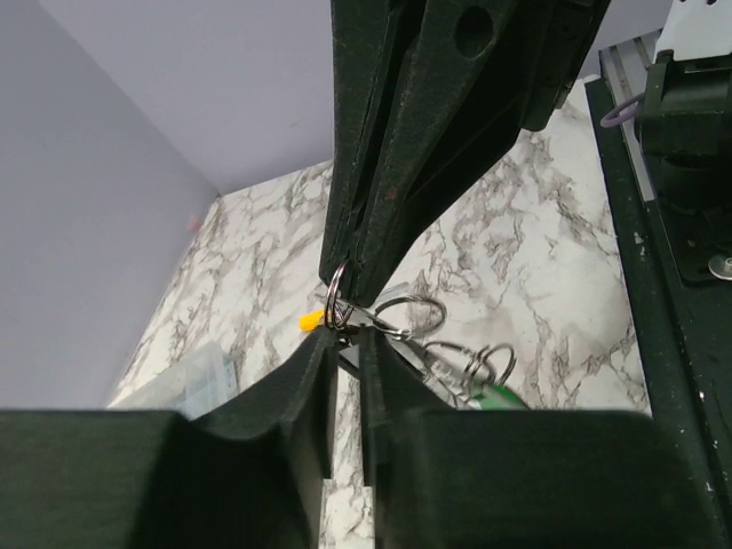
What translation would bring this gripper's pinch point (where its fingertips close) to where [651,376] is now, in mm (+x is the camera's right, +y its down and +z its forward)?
(232, 58, 205)

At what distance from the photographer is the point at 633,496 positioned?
3.1cm

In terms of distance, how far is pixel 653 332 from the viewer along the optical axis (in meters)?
0.375

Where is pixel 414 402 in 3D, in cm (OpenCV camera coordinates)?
(0.8, 2.3, 8.5)

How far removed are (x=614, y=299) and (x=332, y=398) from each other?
0.357 metres

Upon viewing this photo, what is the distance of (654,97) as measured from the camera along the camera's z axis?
33.4 cm

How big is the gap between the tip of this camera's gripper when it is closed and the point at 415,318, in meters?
0.353

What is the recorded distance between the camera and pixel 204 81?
752mm

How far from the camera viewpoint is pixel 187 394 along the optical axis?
537 mm

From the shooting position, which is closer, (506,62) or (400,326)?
(506,62)

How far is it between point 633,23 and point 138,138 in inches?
31.45

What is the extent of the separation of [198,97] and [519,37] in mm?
790

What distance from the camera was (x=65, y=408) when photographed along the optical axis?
63.1 cm

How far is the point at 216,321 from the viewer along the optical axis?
2.184 ft

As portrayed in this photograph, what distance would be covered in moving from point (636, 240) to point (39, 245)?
75.7cm

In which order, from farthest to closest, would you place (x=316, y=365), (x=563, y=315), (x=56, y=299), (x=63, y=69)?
(x=63, y=69), (x=56, y=299), (x=563, y=315), (x=316, y=365)

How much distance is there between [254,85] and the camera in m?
0.743

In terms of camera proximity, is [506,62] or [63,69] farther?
[63,69]

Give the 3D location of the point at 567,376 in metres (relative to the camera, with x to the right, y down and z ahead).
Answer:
(0.170, 0.083, 0.382)

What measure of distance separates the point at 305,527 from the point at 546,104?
0.131 metres

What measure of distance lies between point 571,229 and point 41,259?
0.699 m

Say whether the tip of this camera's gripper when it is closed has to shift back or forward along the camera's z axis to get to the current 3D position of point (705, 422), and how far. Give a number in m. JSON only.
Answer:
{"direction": "forward", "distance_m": 0.170}

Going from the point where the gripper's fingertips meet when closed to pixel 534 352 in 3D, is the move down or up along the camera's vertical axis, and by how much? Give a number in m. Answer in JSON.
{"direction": "down", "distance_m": 0.048}

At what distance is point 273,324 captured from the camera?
60.1 cm

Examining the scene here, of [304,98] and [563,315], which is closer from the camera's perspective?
[563,315]

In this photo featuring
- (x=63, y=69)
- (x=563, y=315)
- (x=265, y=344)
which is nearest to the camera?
(x=563, y=315)

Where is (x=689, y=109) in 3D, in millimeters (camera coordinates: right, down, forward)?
(232, -124, 322)
